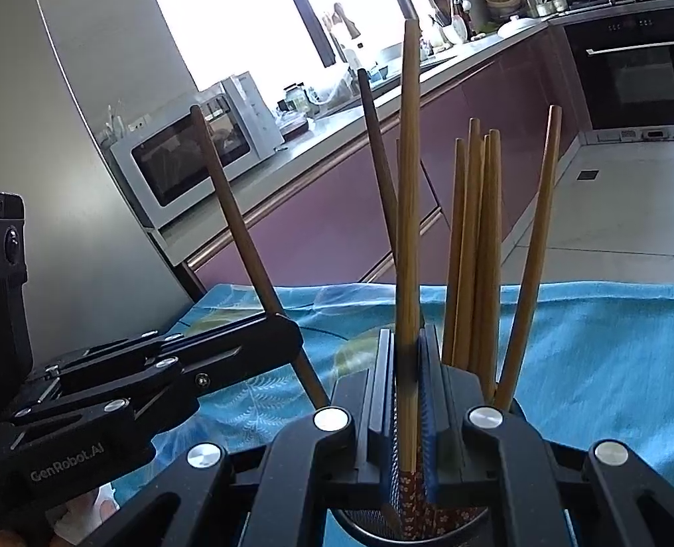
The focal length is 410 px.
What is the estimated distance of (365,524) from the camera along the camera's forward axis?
0.14 meters

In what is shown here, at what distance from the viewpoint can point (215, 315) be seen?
59.8 centimetres

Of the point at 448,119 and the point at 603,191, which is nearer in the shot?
the point at 448,119

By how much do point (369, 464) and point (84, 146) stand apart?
2.293ft

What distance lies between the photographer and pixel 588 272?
1.25 metres

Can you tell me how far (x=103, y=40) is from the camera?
102.8 centimetres

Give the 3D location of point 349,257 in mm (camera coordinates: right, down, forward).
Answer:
(31, -40, 1039)

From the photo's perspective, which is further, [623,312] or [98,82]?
[98,82]

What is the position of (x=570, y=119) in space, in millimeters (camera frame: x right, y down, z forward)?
(1272, -846, 1862)

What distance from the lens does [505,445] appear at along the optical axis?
6.7 cm

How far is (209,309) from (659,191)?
1.78m

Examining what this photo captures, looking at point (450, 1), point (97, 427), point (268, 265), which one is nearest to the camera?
point (97, 427)

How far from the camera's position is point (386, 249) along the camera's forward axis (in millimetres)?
1113

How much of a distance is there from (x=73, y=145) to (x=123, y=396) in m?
0.63

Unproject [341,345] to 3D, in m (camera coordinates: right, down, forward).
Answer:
(0.004, 0.071, 0.399)

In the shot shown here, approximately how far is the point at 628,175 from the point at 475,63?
0.98 metres

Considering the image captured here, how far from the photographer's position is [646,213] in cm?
128.4

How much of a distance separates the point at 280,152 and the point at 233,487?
3.680 feet

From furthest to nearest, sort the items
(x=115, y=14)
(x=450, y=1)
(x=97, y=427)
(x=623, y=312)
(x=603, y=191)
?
(x=450, y=1) > (x=603, y=191) > (x=115, y=14) > (x=623, y=312) > (x=97, y=427)

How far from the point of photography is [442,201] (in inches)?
48.88

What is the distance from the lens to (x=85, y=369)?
14.5 centimetres

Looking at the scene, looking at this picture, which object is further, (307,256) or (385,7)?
(385,7)

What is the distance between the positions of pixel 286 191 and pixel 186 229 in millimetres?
244
